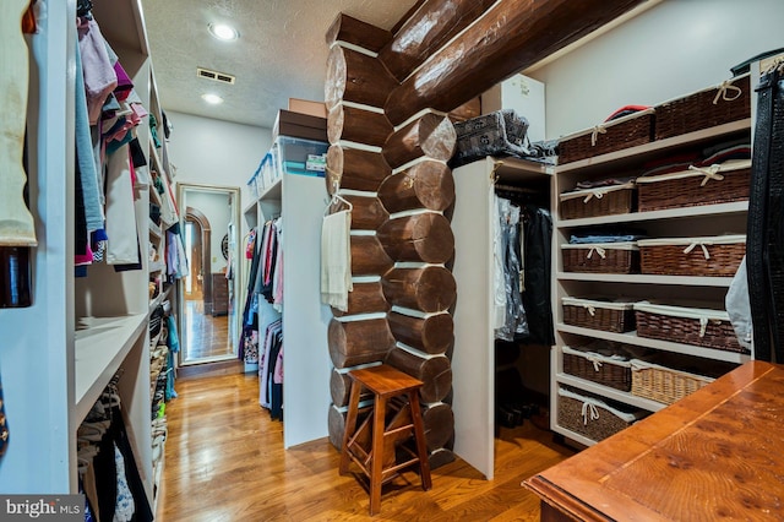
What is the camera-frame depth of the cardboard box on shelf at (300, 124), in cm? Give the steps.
Edge pixels: (274, 123), (326, 128)
Real size parallel to the image plane ≈ 37.6 cm
Size in the image = √((326 - 274)² + (128 - 123)²) = 52 px
Focal length ≈ 330 px
Distance from the camera = focal length × real size / size in the image = 330 × 37.6 / 52 = 238.6 cm
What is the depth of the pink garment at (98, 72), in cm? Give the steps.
Edge pixels: (86, 21), (99, 119)
Real size parallel to the image plane ≈ 23.8 cm
Size in the image = √((99 - 86)² + (119 - 21)²) = 99 px
Distance from the camera = focal length × real size / size in the image = 330 × 23.8 / 99 = 79.3 cm
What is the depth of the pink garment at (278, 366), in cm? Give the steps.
Edge pixels: (280, 347), (280, 384)
Real size parallel to the image plane ≈ 27.1 cm
Size in the image = 384 - 347 = 37 px
Distance from the camera = focal length × real size / size in the image = 330 × 27.1 / 37 = 241.7 cm
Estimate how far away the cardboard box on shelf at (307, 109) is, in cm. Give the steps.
Edge pixels: (288, 104), (326, 110)
Real size parallel to the image plane ≈ 30.9 cm
Size in the image = √((326 - 288)² + (110 - 104)²) = 38 px
Distance from the camera = focal length × real size / size in the image = 330 × 30.9 / 38 = 268.3 cm
